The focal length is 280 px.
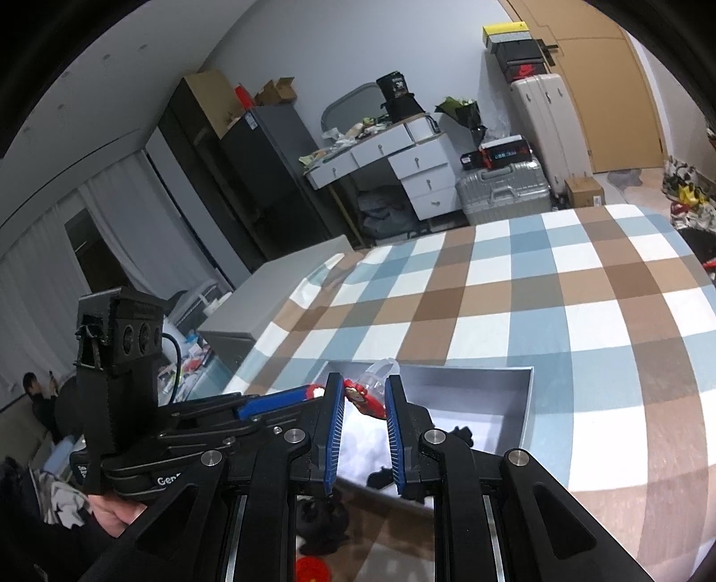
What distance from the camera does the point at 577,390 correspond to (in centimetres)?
16.6

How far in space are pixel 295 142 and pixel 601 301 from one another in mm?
2217

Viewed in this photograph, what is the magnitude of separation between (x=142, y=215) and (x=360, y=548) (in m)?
3.690

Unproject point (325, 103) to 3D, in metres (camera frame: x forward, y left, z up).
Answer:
(1.729, 0.322, 1.654)

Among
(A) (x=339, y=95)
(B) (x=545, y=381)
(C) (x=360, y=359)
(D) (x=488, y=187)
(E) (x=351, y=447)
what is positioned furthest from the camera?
(A) (x=339, y=95)

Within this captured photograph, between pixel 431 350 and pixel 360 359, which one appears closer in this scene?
pixel 431 350

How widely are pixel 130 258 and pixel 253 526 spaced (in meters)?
3.531

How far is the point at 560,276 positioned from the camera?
26.8 cm

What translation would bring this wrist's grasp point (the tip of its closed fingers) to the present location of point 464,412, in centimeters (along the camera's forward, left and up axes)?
(7.7, -8.1, -4.7)

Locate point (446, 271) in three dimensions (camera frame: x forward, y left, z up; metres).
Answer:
(0.404, -0.123, 0.059)

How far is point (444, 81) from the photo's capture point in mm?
1326

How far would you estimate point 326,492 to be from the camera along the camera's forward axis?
6.6 centimetres

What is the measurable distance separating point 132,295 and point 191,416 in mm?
90

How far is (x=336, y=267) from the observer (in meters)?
0.598

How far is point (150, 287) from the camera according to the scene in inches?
97.28

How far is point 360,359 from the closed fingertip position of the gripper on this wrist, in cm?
21.4

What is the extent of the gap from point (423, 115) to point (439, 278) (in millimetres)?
1433

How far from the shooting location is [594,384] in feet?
0.524

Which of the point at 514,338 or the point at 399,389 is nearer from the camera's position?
the point at 399,389

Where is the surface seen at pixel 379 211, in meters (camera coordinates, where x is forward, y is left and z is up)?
(1.897, -0.103, 0.720)

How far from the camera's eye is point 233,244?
2.650 metres

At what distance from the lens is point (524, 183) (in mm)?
1048

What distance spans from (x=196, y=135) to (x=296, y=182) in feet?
4.323

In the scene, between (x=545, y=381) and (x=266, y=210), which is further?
(x=266, y=210)

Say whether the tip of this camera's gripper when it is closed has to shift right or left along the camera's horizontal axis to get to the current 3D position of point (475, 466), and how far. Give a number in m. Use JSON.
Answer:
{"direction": "right", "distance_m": 0.029}

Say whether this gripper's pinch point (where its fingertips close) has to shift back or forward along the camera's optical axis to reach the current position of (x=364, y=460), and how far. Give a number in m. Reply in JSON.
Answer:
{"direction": "forward", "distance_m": 0.088}

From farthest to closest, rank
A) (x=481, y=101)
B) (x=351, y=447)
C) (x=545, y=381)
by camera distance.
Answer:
1. (x=481, y=101)
2. (x=351, y=447)
3. (x=545, y=381)
